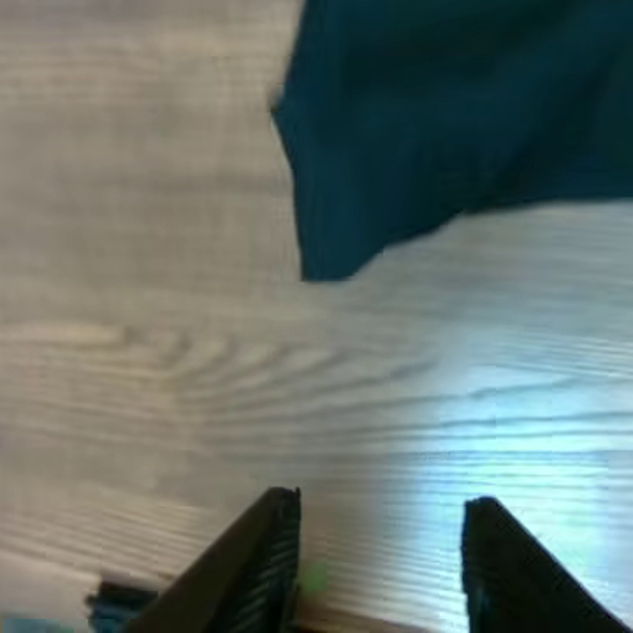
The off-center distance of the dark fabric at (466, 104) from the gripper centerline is 3 centimeters to the right.
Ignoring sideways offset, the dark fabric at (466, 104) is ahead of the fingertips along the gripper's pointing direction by 18 centimeters.
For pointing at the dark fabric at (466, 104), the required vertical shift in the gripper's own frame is up.
